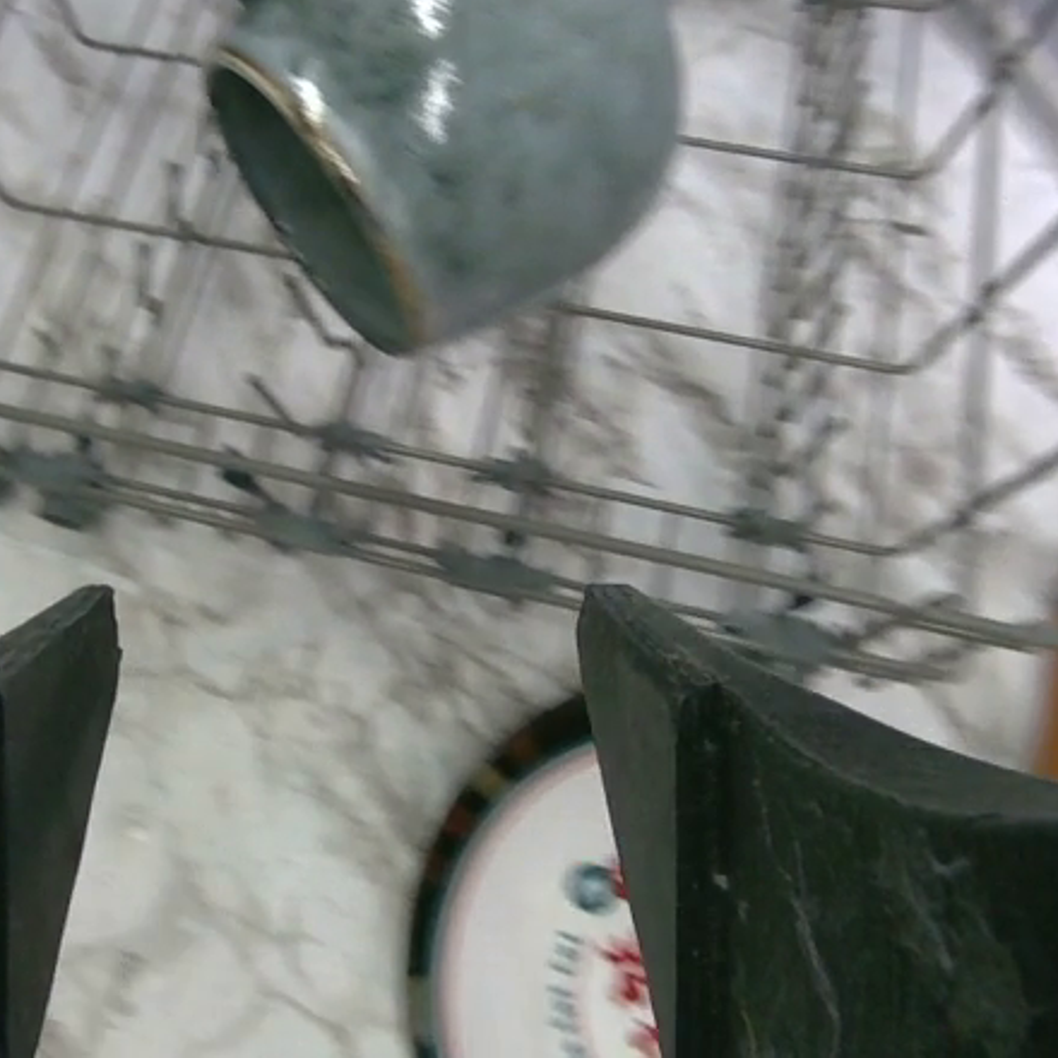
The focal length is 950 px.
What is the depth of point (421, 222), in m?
0.180
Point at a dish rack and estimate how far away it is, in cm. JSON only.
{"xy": [1, 251], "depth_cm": 51.5}
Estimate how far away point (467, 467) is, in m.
0.454
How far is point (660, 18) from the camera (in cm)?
19.0
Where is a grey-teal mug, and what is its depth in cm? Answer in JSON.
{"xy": [446, 78], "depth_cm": 17.4}
